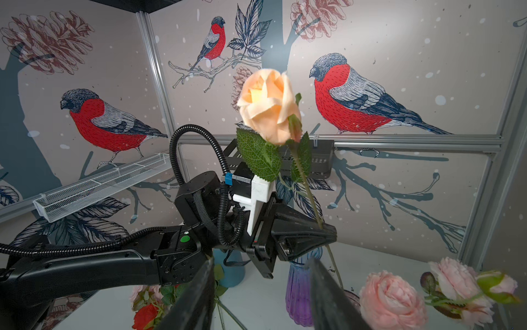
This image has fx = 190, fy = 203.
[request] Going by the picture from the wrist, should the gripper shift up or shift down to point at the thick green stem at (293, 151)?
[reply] up
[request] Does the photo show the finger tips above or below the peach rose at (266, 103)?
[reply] below
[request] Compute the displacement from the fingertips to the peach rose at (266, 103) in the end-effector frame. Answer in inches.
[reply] right 0.2, up 2.5 and forward 2.9
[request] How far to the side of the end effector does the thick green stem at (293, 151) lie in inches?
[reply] right 1.1
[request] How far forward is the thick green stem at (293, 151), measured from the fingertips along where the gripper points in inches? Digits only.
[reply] 3.4
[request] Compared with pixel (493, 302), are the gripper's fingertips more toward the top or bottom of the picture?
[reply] top
